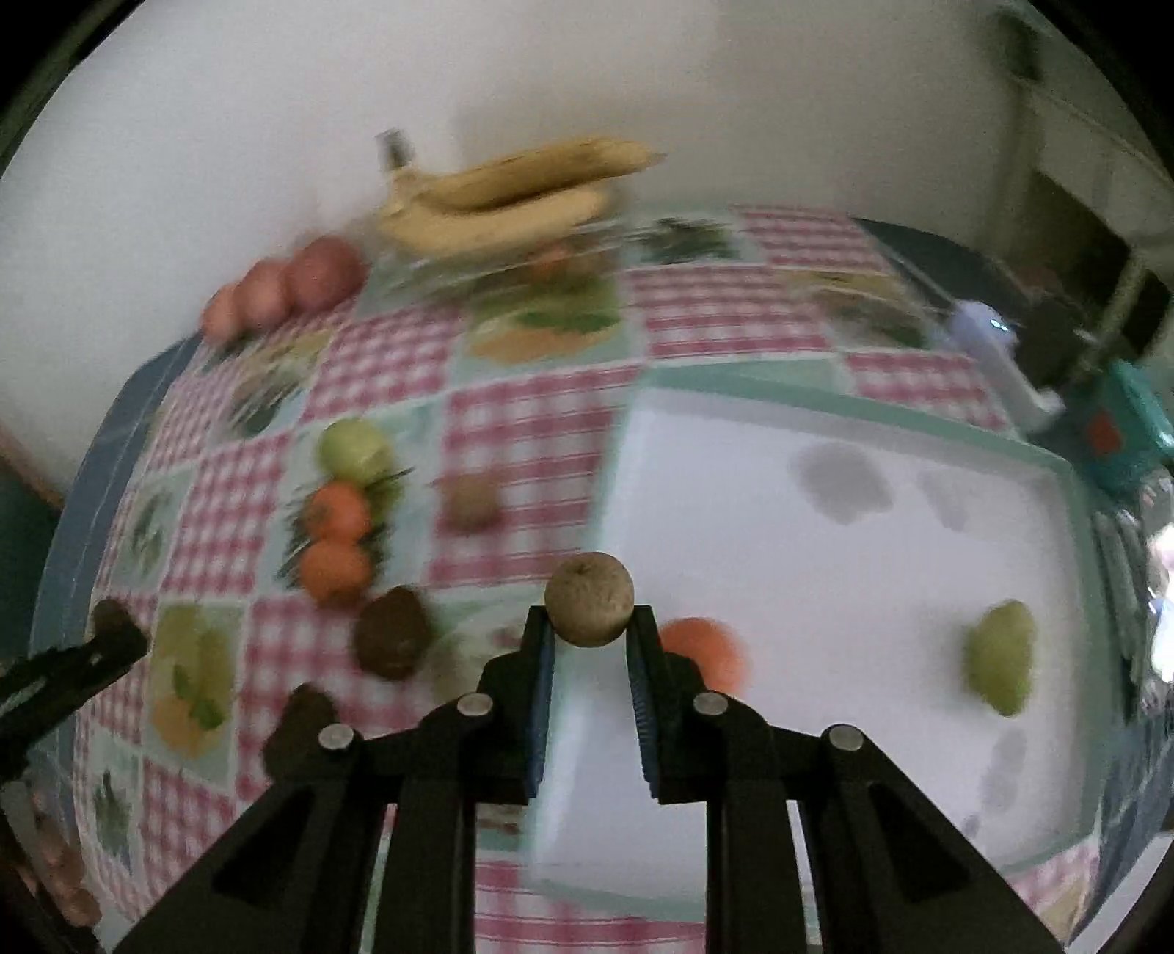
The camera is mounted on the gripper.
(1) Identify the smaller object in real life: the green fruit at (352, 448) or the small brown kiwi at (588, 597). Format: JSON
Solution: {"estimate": "small brown kiwi"}
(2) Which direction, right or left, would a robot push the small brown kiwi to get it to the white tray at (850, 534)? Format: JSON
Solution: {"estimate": "right"}
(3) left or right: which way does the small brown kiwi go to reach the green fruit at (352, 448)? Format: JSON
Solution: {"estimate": "left"}
